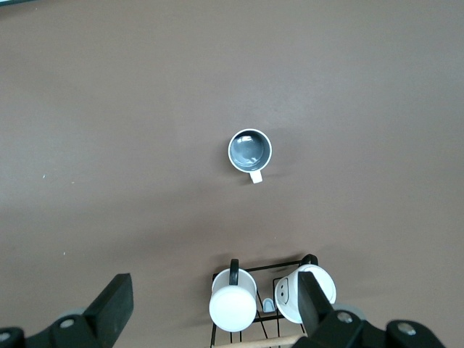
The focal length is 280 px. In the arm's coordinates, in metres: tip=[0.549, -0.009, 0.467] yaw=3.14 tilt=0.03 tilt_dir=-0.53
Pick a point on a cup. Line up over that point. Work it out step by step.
Cup: pixel (250, 148)
Spot straight below the gripper: (232, 181)
Offset right in the image ≈ 0.039 m
Offset up in the image ≈ 0.070 m
Image right, in the arm's axes = (cos(yaw), sin(yaw)) = (cos(3.14), sin(3.14)) = (-1.000, 0.002)
Image up, in the arm's axes = (-sin(yaw), cos(yaw)) = (-0.002, -1.000)
Move = offset right × image right + offset up × image up = 0.039 × (-1.000, 0.002) + 0.070 × (-0.002, -1.000) = (-0.039, -0.070) m
Target = tip + move = (0.549, -0.009) + (-0.039, -0.070) = (0.510, -0.079) m
Length of the move = √((-0.039)² + (-0.070)²) = 0.080 m
Lined up already (within 0.02 m)? 0.080 ≥ 0.02, so no
